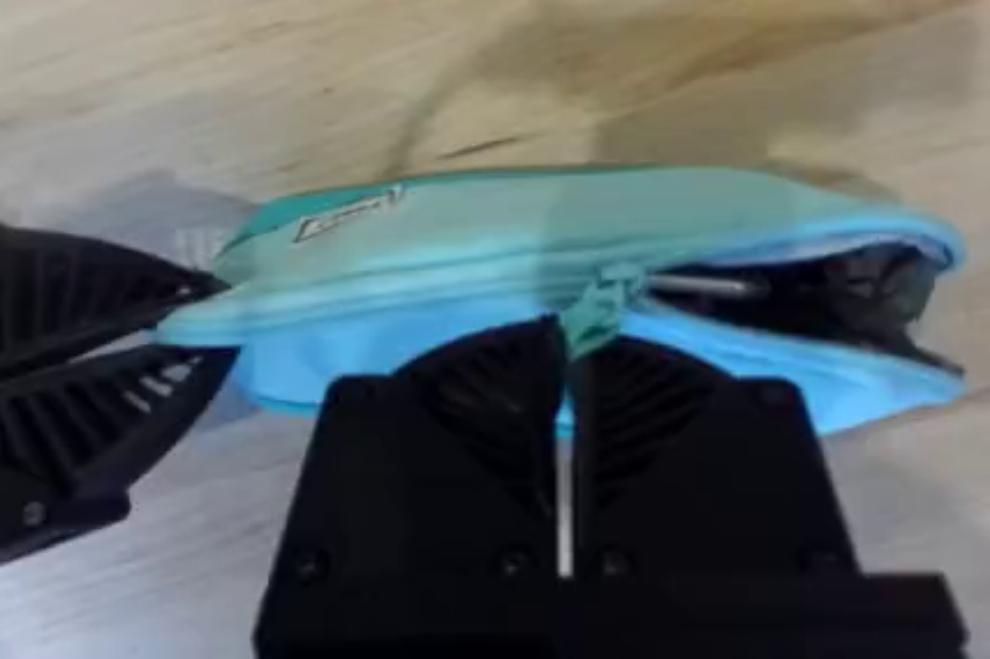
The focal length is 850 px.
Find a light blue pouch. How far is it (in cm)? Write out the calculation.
Location: (743, 267)
Edges: (222, 278), (923, 306)
Apparent size = sqrt((923 - 222)^2 + (306 - 278)^2) = 702 px
True size ≈ 20.4 cm
Distance from the camera = focal length * true size / apparent size = 850 * 20.4 / 702 = 24.7 cm
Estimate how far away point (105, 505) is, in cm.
21.4
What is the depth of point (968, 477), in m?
0.309
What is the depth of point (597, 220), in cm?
22.3
